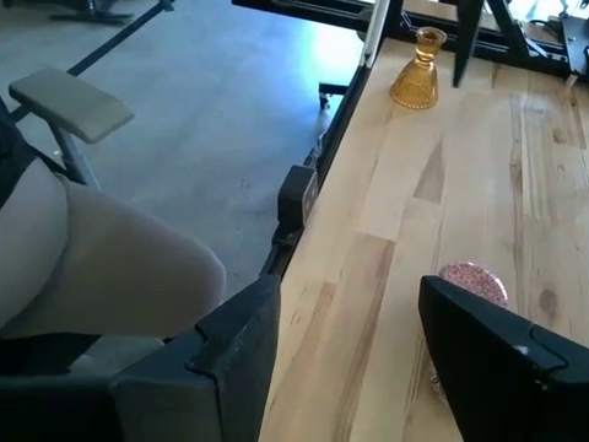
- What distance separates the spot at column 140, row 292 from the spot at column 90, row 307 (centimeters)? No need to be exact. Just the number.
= 8
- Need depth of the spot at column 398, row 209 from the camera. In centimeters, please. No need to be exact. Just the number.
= 44
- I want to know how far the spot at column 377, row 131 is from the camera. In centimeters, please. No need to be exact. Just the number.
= 52
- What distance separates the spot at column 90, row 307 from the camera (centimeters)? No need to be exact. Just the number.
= 63
